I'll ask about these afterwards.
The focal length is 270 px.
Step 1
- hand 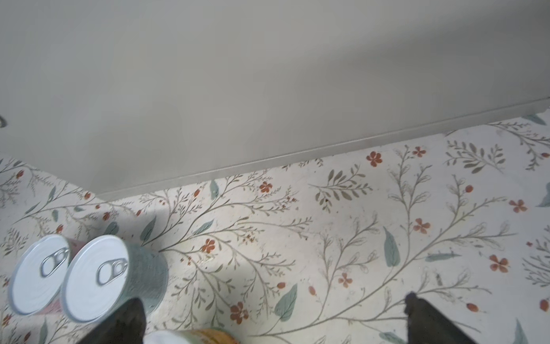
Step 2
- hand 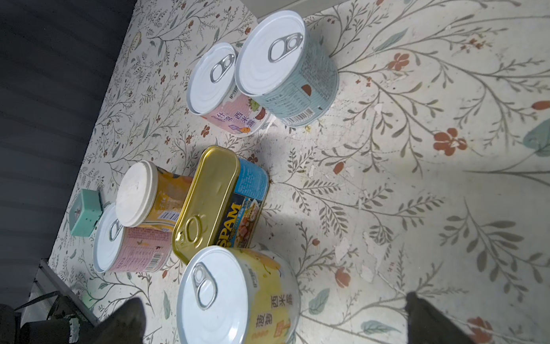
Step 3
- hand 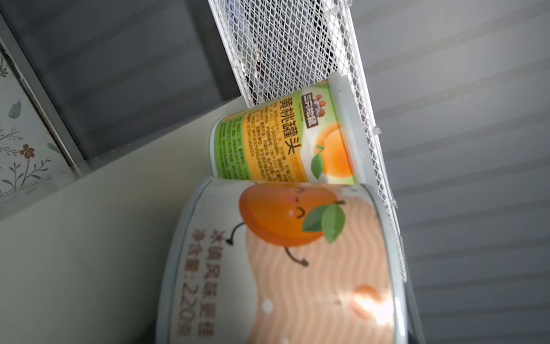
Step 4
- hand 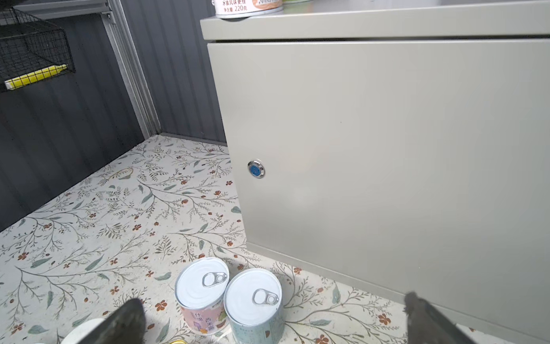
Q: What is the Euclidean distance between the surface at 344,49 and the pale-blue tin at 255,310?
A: 11.5 inches
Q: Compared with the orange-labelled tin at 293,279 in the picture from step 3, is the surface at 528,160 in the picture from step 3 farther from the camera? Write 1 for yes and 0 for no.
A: 1
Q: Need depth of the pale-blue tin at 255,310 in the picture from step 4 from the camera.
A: 13.1 inches
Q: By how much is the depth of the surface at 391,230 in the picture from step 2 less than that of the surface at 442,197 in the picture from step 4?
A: 3.4 inches
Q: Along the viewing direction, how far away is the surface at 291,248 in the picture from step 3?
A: 2.9 inches
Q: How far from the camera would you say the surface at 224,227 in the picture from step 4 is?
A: 21.0 inches
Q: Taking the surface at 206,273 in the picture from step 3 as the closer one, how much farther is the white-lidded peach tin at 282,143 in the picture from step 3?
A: 2.9 inches
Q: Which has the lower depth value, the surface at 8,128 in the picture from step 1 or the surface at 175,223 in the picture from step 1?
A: the surface at 8,128 in the picture from step 1
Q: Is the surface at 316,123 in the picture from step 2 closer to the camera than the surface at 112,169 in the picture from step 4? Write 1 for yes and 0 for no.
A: 1
